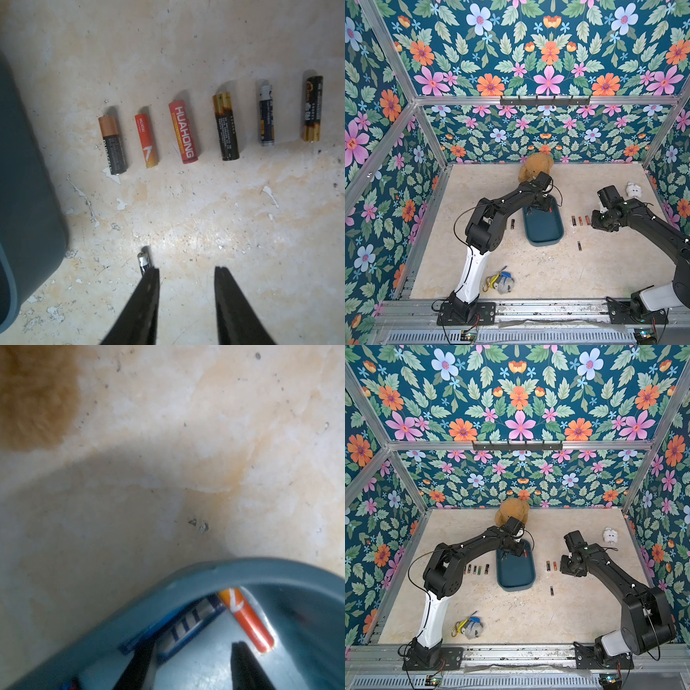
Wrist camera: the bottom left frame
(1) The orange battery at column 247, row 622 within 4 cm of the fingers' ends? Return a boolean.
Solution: true
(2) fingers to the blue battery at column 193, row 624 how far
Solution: 13 mm
